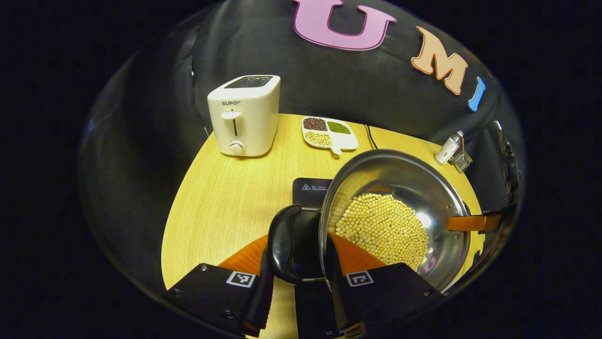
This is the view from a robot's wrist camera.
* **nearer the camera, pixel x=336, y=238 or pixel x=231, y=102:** Pixel x=336, y=238.
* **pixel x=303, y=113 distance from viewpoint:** 470 mm.
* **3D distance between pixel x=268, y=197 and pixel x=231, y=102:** 199 mm.
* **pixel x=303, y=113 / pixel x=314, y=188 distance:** 350 mm.
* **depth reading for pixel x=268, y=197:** 263 mm.
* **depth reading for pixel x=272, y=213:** 244 mm.
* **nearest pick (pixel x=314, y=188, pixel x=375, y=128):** Pixel x=314, y=188.
